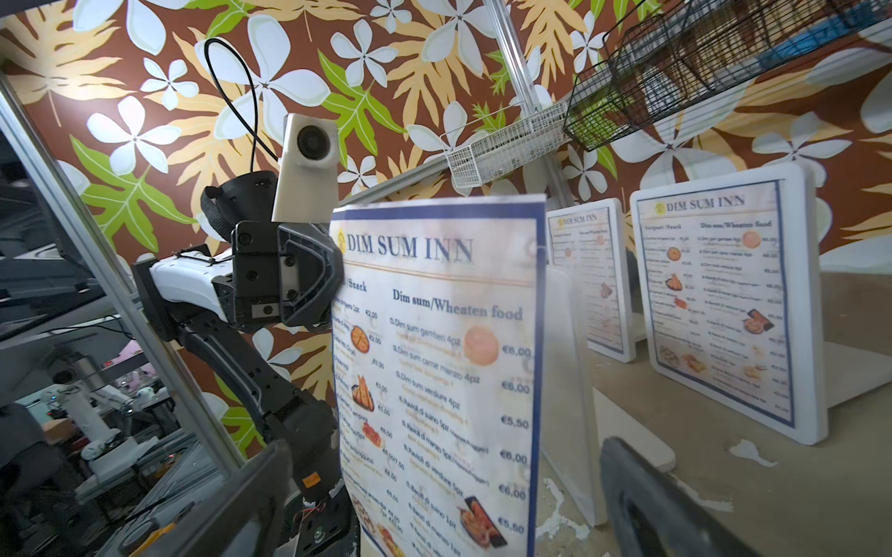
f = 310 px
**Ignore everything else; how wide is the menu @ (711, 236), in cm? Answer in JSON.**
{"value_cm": 14.1}

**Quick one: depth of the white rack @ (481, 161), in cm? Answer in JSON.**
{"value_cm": 67.9}

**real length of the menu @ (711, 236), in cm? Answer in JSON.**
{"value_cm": 20.0}

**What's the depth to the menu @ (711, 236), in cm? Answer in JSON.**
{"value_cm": 30.1}

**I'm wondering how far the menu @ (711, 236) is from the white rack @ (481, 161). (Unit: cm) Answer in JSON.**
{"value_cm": 46.1}

